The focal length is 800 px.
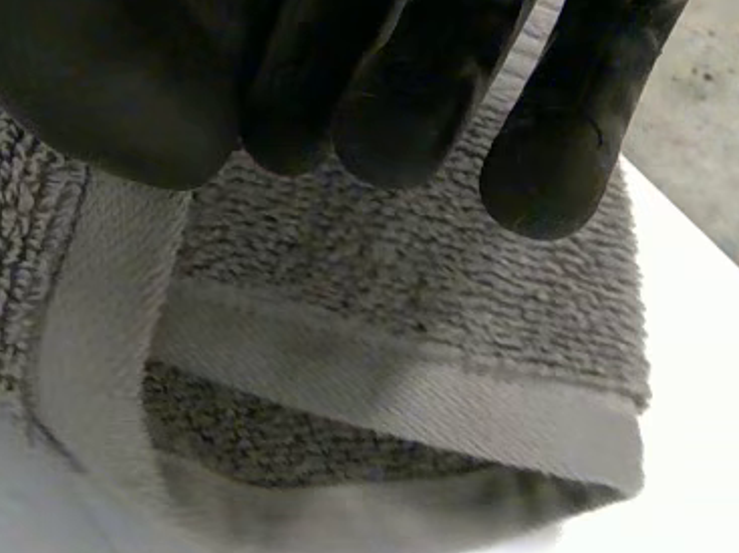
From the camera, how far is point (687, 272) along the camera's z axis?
0.490 metres

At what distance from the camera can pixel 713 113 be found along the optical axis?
0.575 m

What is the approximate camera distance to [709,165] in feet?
1.919

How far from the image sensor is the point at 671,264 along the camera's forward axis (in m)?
0.480

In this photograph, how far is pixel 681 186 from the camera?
0.595 meters

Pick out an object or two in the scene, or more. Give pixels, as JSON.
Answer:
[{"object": "towel", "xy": [339, 310]}]
